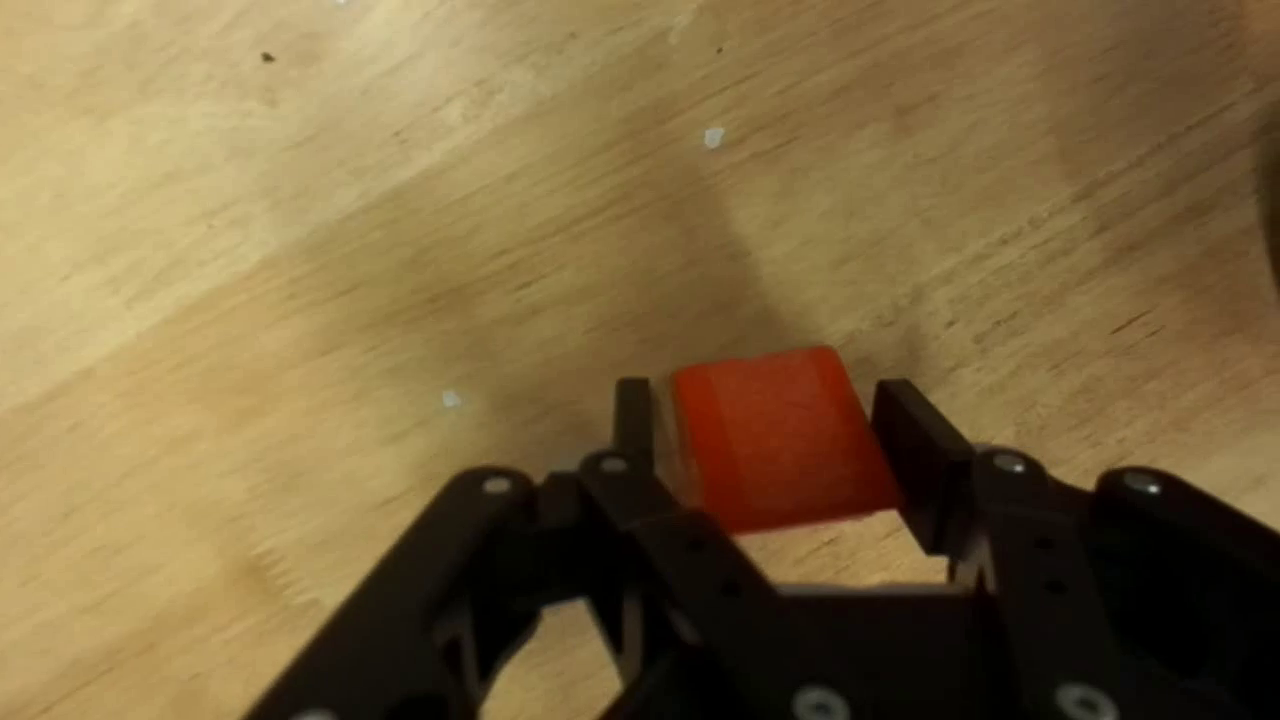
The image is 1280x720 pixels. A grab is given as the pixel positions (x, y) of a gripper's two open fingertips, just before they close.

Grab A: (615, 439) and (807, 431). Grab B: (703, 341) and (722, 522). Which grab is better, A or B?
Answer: B

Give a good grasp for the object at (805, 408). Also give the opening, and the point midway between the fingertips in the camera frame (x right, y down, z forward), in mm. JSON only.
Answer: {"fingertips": [[757, 554], [805, 280]], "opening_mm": 68, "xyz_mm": [32, 14, 171]}

